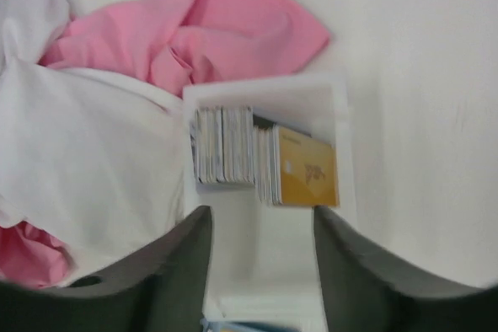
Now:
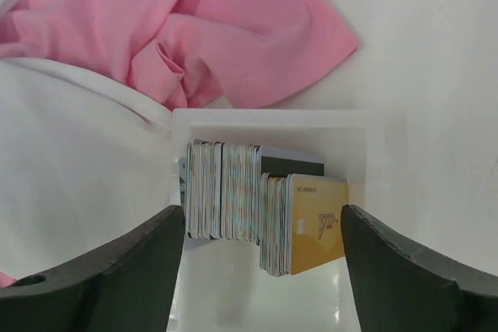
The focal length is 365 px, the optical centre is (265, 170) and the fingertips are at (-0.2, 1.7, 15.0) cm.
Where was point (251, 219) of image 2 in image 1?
[247, 163]
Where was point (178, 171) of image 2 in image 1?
[189, 132]
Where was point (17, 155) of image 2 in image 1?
[66, 136]
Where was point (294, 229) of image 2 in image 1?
[282, 168]
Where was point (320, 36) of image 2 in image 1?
[299, 34]
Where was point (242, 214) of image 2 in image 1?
[240, 159]
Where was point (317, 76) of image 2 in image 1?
[298, 63]
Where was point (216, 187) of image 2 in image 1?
[219, 141]
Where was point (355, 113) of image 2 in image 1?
[322, 75]
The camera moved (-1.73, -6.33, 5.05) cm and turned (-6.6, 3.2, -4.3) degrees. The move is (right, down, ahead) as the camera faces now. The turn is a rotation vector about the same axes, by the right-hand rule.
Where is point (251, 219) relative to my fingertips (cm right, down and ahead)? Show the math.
Match in image 1: (247, 163)
Lens distortion: small
Corrected for the turn = (247, 163) rotated by (6.6, -3.2, 4.3) degrees = (228, 118)
Disparity in y = 118 − 219 = -101 px
Pixels from centre = 118 − 170 = -52 px
Depth = (focal length × move down − pixels from centre × move ahead) / disparity = (365 × (-6.33) − (-52) × 5.05) / (-101) = (-2310.45 − (-262.6)) / (-101) = -2047.85 / (-101) = 20.3 cm
Right of the camera = (x − centre x) × depth / focal length = (251 − 265) × 20.3 / 365 = -0.8 cm
Down from the camera = (y − centre y) × depth / focal length = (219 − 170) × 20.3 / 365 = 2.7 cm
Offset = (right, down, depth) − fingertips = (-0.8, 2.7, 20.3) − (-0.2, 1.7, 15.0) = (-0.6, 1.0, 5.3) cm
If I closed now, would that point be between the fingertips? no
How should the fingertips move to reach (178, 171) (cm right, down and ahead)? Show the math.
Match in image 1: (189, 132)
Lens distortion: small
Corrected for the turn = (189, 132) rotated by (6.6, -3.2, 4.3) degrees = (170, 81)
Disparity in y = 81 − 171 = -90 px
Pixels from centre = 81 − 170 = -89 px
Depth = (focal length × move down − pixels from centre × move ahead) / disparity = (365 × (-6.33) − (-89) × 5.05) / (-90) = (-2310.45 − (-449.45)) / (-90) = -1861 / (-90) = 20.7 cm
Right of the camera = (x − centre x) × depth / focal length = (178 − 265) × 20.7 / 365 = -4.9 cm
Down from the camera = (y − centre y) × depth / focal length = (171 − 170) × 20.7 / 365 = 0.1 cm
Offset = (right, down, depth) − fingertips = (-4.9, 0.1, 20.7) − (-0.2, 1.7, 15.0) = (-4.7, -1.6, 5.7) cm
If I closed now, would that point be between the fingertips? no
